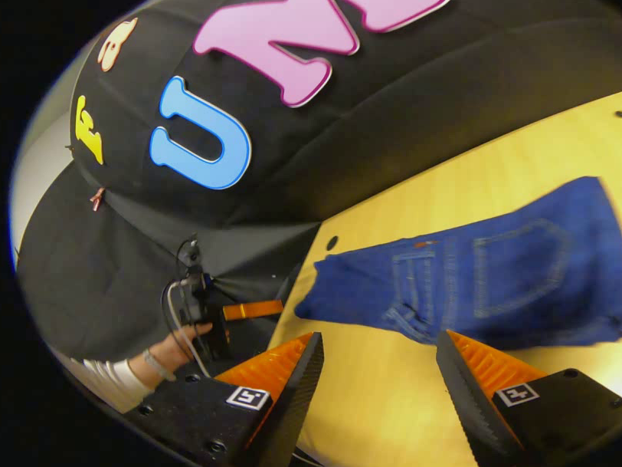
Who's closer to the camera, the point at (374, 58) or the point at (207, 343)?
The point at (374, 58)
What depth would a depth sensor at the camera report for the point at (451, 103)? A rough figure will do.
About 14 inches
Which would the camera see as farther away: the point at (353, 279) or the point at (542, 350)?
The point at (353, 279)
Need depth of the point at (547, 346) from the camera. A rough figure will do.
About 5 inches
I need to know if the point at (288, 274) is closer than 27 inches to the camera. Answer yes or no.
No
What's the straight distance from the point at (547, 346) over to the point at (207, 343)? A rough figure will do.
About 21 inches
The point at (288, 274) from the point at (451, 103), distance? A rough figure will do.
About 35 inches
